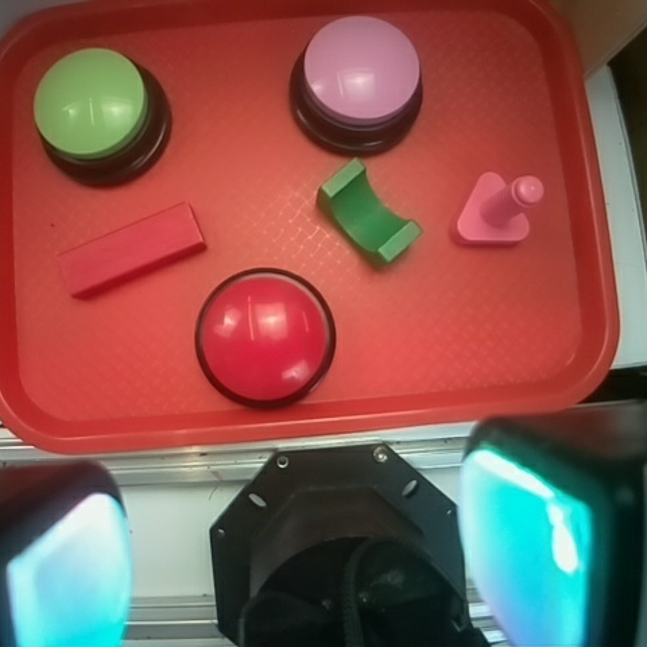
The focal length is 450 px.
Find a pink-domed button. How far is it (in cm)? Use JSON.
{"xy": [357, 80], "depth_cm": 26.1}
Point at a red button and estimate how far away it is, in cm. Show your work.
Position in the image: (266, 334)
Edge pixels: (219, 391), (308, 285)
Apparent size = √((308 − 219)² + (391 − 285)²) = 138 px
Physical size ≈ 8.1 cm
Distance = focal length × physical size ÷ apparent size = 450 × 8.1 ÷ 138 = 26.4 cm
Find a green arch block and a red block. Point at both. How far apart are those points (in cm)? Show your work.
Green arch block: at (368, 210), depth ≈ 28.1 cm
Red block: at (132, 247), depth ≈ 27.4 cm
Gap in the image plane ≈ 14.9 cm
Depth gap = 28.1 − 27.4 = 0.7 cm
Straight-line distance = √(gap in the image plane² + depth gap²) = √(14.9² + 0.7²) = 14.9 cm
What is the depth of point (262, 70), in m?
0.30
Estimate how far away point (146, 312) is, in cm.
28.7
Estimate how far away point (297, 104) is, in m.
0.28
